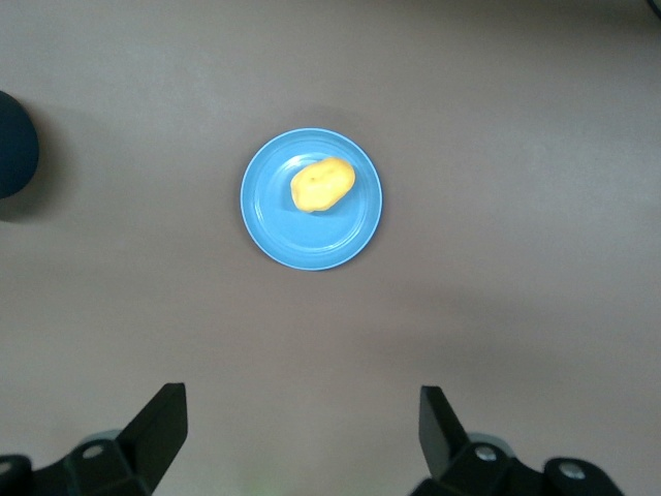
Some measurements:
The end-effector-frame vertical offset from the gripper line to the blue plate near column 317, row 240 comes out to 2.4 centimeters up.
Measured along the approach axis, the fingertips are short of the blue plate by 42.8 centimeters.
